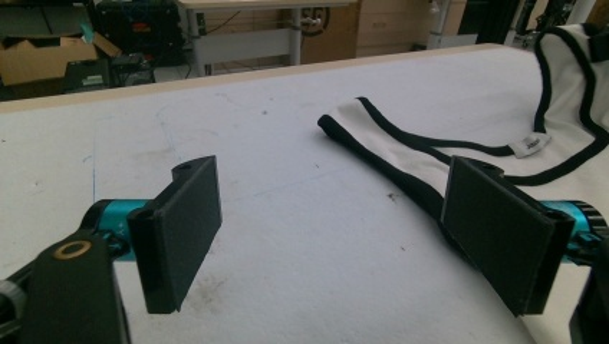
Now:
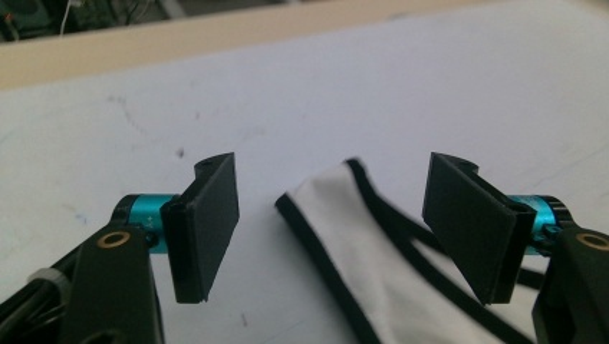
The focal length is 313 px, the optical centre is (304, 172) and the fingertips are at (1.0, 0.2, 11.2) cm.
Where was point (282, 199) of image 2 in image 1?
[323, 122]
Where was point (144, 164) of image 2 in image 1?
[243, 116]
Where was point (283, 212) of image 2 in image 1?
[324, 126]
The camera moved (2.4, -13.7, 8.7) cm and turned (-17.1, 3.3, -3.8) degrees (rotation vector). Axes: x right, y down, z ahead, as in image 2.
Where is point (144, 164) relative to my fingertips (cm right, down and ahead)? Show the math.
Same point in image 1: (243, 116)
Lens distortion: small
Without the rotation = (243, 116) rotated by (17.1, -3.3, 3.8) degrees = (224, 4)
Shift in y = 4 - 164 = -160 px
Pixels from centre = 4 - 172 = -168 px
Depth = (focal length · move down - pixels from centre · move ahead) / shift = (313 · (-13.7) - (-168) · 8.7) / (-160) = (-4288.1 - (-1461.6)) / (-160) = -2826.5 / (-160) = 17.7 cm
Right of the camera = (x - centre x) · depth / focal length = (144 - 304) · 17.7 / 313 = -9.0 cm
Down from the camera = (y - centre y) · depth / focal length = (164 - 172) · 17.7 / 313 = -0.5 cm
Offset = (right, down, depth) - fingertips = (-9.0, -0.5, 17.7) - (1.0, 0.2, 11.2) = (-10.0, -0.7, 6.5) cm
Between the fingers? no
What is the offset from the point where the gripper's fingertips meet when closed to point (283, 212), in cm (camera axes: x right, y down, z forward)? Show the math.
Same point in image 1: (324, 126)
Lens distortion: small
Without the rotation = (324, 126) rotated by (17.1, -3.3, 3.8) degrees = (313, 24)
Shift in y = 24 - 212 = -188 px
Pixels from centre = 24 - 172 = -148 px
Depth = (focal length · move down - pixels from centre · move ahead) / shift = (313 · (-13.7) - (-148) · 8.7) / (-188) = (-4288.1 - (-1287.6)) / (-188) = -3000.5 / (-188) = 16.0 cm
Right of the camera = (x - centre x) · depth / focal length = (283 - 304) · 16.0 / 313 = -1.1 cm
Down from the camera = (y - centre y) · depth / focal length = (212 - 172) · 16.0 / 313 = 2.0 cm
Offset = (right, down, depth) - fingertips = (-1.1, 2.0, 16.0) - (1.0, 0.2, 11.2) = (-2.1, 1.8, 4.8) cm
Between the fingers? no
